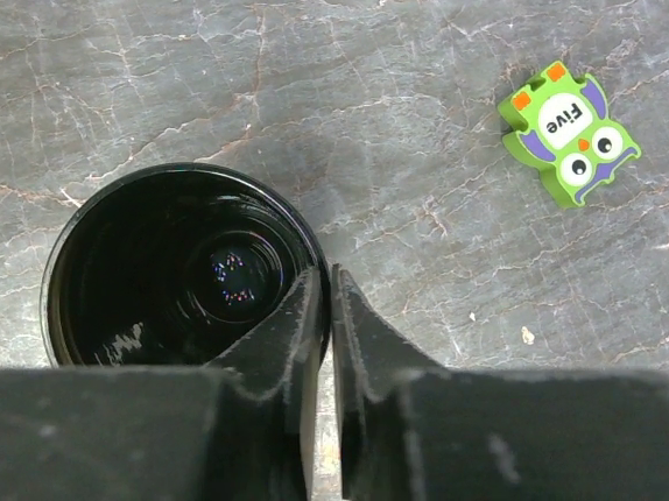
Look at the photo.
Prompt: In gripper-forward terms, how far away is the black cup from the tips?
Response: about 48 mm

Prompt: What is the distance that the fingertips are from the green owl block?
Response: about 183 mm

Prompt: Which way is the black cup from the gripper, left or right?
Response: left

